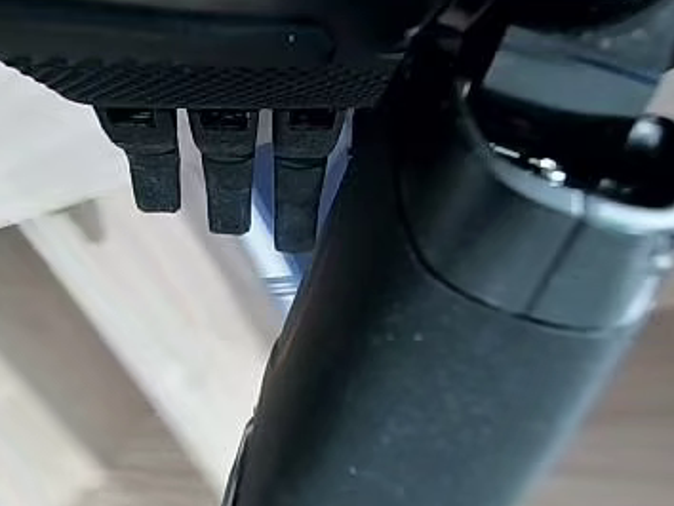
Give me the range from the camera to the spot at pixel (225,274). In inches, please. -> 13.9 inches or so.
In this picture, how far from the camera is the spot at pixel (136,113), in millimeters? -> That's 118 millimeters.
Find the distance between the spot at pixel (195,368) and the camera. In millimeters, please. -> About 341 millimeters.
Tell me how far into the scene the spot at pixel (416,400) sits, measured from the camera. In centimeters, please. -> Looks like 7.1 centimeters.
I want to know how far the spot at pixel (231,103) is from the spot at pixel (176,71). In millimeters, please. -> Roughly 13 millimeters.
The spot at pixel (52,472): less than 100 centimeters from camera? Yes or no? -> yes
